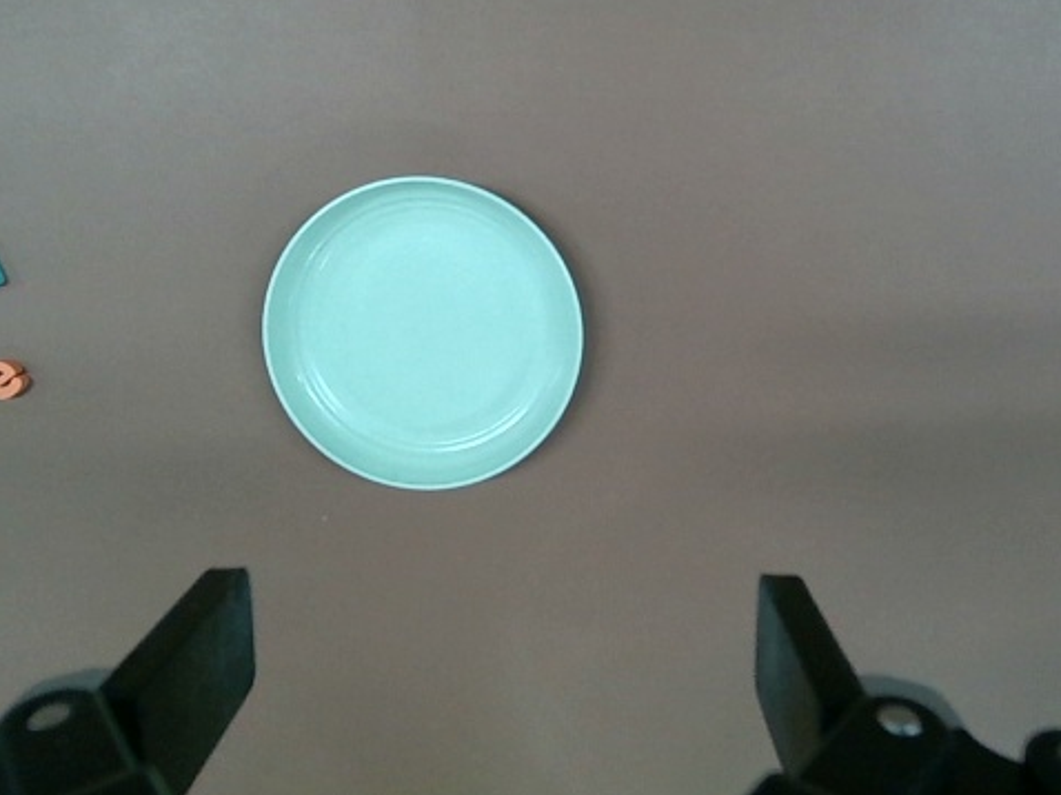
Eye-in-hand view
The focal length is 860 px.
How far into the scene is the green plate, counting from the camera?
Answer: Approximately 55.2 centimeters.
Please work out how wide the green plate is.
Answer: Somewhere near 20.0 centimeters.
